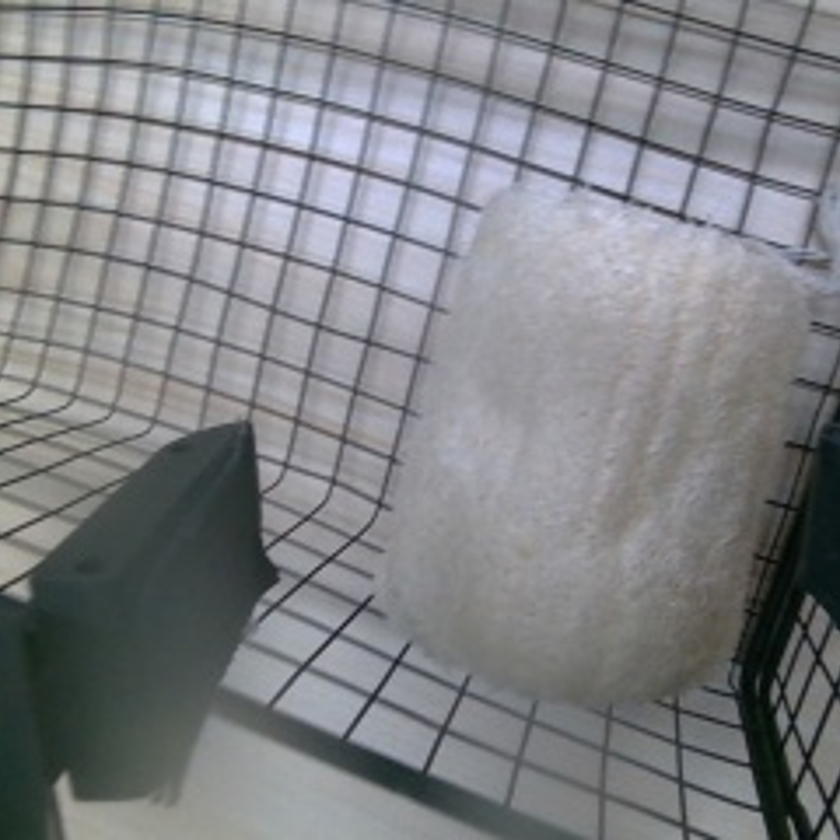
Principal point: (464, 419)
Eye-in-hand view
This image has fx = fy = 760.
### Tell me the coordinates of the sponge in the camera's frame of reference, where the axes are x right, y down, z forward, in centimetres.
(1.9, 0.3, 11.5)

